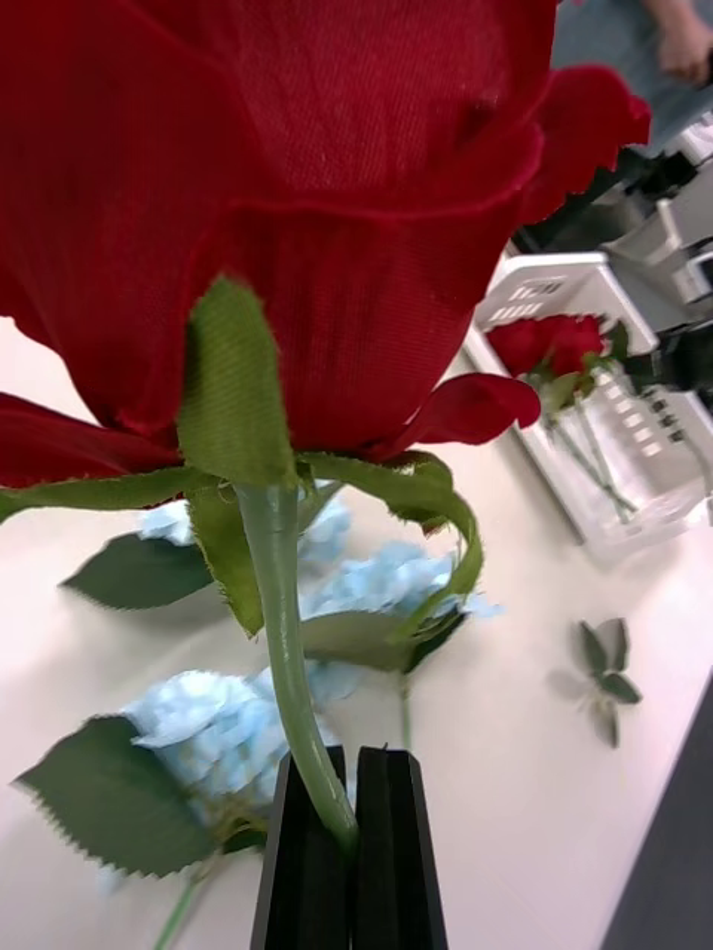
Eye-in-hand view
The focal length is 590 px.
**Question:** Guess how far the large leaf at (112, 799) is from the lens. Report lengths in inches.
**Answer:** ~11.5 in

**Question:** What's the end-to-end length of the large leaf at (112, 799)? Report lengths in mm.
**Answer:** ~84 mm

